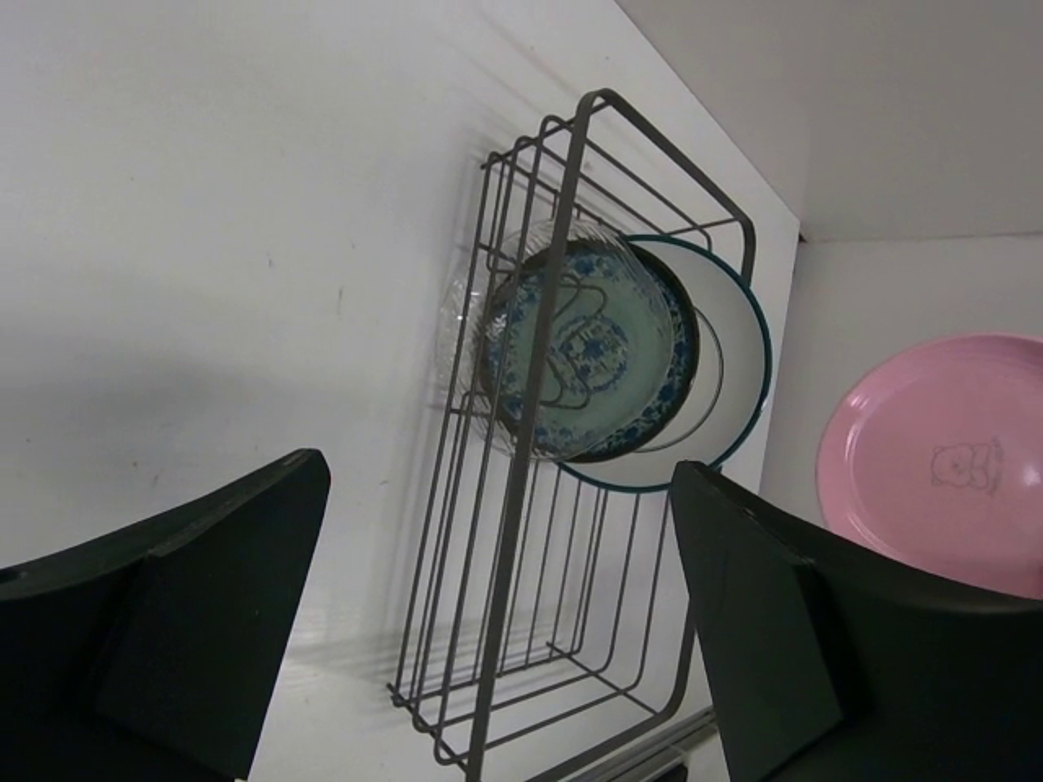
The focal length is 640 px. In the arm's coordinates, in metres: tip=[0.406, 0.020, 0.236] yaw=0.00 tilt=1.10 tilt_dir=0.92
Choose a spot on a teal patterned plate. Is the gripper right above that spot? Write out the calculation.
Teal patterned plate: pixel (579, 351)
Spot straight below the gripper: (142, 401)
Gap right in the picture ≈ 0.239 m
Gap up in the picture ≈ 0.022 m
Picture right, in the arm's axes = (cos(yaw), sin(yaw)) = (cos(0.00), sin(0.00)) = (1.000, 0.000)
Picture up, in the arm's axes = (-sin(yaw), cos(yaw)) = (0.000, 1.000)
Move = gap right × picture right + gap up × picture up = 0.239 × (1.000, 0.000) + 0.022 × (0.000, 1.000) = (0.239, 0.022) m
Target = tip + move = (0.406, 0.020) + (0.239, 0.022) = (0.645, 0.042) m
Length of the move = √(0.239² + 0.022²) = 0.240 m
Lined up (within 0.02 m)? 0.240 ≥ 0.02, so no
